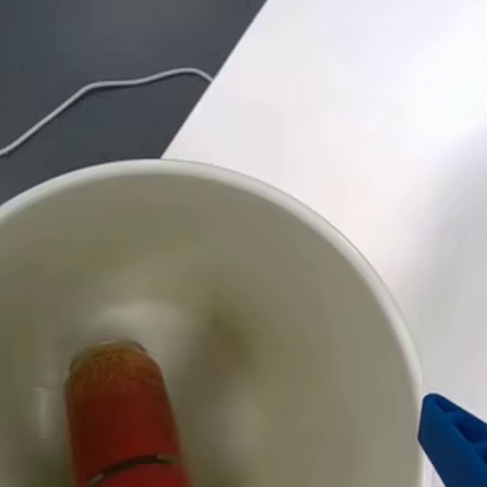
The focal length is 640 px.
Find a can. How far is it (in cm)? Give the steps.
Pixel: (132, 484)
Edges: (73, 462), (180, 441)
Span in the image = √((180 - 73)² + (462 - 441)²) = 109 px
Physical span ≈ 5.4 cm
Distance from the camera = focal length · physical span / span in the image = 640 · 5.4 / 109 = 31.7 cm
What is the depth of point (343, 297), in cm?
27.4
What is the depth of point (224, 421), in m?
0.42
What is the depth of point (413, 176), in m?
0.54
